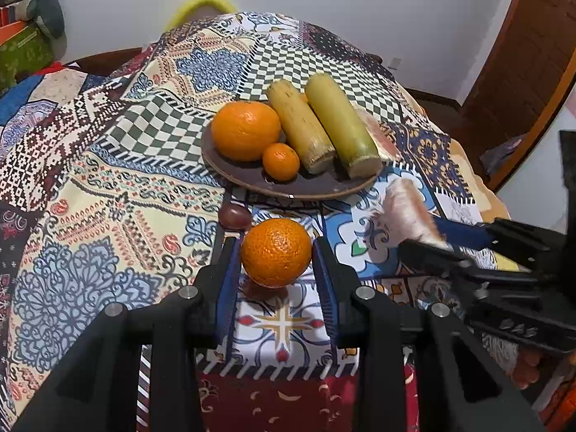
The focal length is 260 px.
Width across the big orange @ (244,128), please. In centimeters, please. 6.4
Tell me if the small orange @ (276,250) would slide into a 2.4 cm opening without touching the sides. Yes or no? No
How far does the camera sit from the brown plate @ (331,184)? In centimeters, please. 22.8
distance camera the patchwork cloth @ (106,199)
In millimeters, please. 180
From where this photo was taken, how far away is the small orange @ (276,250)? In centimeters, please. 11.3
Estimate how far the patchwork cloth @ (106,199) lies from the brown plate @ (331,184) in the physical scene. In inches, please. 7.9
